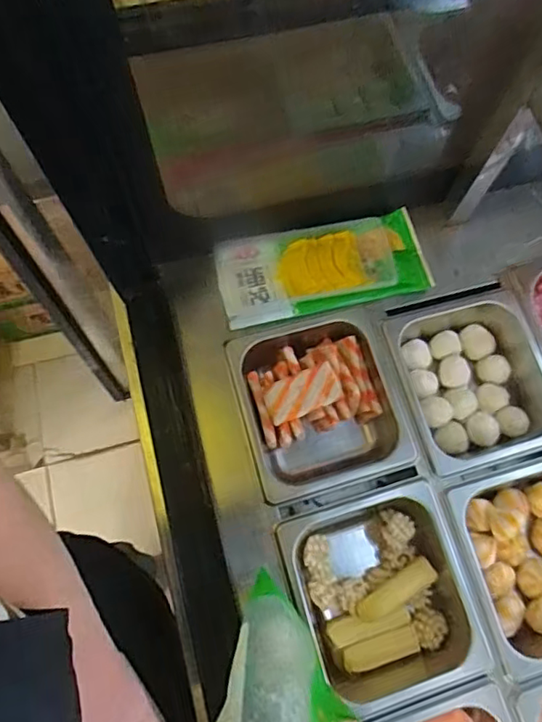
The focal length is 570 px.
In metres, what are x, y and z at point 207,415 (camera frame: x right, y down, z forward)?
(-0.065, 0.055, 0.603)

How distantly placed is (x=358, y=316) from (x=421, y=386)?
10.6cm

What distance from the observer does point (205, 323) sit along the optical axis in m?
0.600

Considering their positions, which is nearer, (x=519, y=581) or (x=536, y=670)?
(x=536, y=670)

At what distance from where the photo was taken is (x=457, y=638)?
54.8 cm

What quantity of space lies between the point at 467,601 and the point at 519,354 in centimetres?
27.6

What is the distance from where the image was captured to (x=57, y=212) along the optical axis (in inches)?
33.70

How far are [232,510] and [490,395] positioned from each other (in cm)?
30.7

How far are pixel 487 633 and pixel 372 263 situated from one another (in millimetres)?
380

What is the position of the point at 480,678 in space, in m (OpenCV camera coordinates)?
(0.185, 0.277, 0.508)

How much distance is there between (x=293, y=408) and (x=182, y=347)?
0.131 m

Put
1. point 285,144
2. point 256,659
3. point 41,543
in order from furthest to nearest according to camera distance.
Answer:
point 285,144 > point 256,659 > point 41,543

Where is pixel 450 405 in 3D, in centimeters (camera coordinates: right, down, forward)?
(19.5, 4.8, 60.9)

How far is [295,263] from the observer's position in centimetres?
61.5

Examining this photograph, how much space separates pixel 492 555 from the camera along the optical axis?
575mm

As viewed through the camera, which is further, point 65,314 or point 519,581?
point 65,314

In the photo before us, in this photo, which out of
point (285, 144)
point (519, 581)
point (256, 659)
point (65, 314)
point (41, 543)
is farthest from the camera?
point (65, 314)

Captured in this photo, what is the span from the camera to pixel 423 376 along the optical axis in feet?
2.062

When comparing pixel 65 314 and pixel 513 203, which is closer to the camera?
pixel 513 203

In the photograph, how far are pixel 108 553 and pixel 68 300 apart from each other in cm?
55.3

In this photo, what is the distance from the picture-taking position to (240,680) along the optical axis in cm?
40.2

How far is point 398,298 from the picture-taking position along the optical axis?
623mm

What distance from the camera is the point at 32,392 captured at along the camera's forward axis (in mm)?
1442
